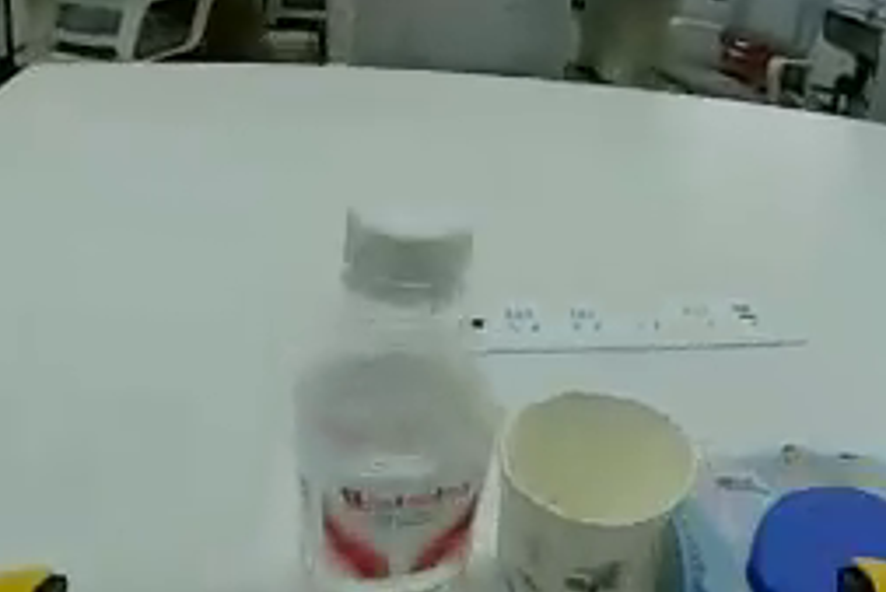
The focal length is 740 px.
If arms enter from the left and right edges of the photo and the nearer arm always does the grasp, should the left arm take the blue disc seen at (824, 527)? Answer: No
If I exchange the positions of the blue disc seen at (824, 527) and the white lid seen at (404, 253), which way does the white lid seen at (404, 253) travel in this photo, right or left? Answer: Right
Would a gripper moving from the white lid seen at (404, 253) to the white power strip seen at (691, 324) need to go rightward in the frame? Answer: Yes
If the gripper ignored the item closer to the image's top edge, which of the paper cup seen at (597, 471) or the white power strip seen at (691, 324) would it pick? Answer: The paper cup
